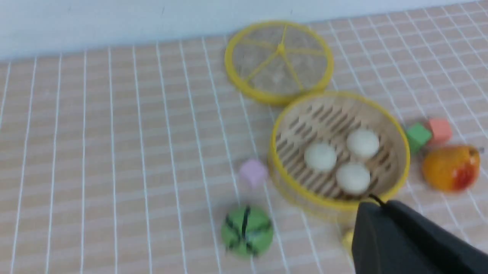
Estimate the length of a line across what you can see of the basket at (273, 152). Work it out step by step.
Physical size ≈ 22.1 cm
Opposite edges: (298, 206), (377, 103)
Size in pixels = √((377 - 298)² + (206 - 103)²) = 130 px
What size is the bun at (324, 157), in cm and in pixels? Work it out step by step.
Physical size ≈ 5.1 cm
Opposite edges: (305, 151), (336, 161)
Size in pixels = √((336 - 305)² + (161 - 151)²) = 33 px
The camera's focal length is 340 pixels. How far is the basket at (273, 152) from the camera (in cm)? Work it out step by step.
Distance from the camera = focal length × physical size / size in pixels = 340 × 22.1 / 130 = 57.8 cm
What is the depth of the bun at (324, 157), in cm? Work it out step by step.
Distance from the camera = focal length × physical size / size in pixels = 340 × 5.1 / 33 = 52.5 cm
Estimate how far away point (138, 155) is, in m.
0.579
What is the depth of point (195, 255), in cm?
50.2
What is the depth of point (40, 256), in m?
0.492
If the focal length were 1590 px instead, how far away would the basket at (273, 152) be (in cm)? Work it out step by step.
Distance from the camera = focal length × physical size / size in pixels = 1590 × 22.1 / 130 = 270.3 cm
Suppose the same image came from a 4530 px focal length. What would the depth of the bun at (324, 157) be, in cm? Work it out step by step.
Distance from the camera = focal length × physical size / size in pixels = 4530 × 5.1 / 33 = 700.1 cm
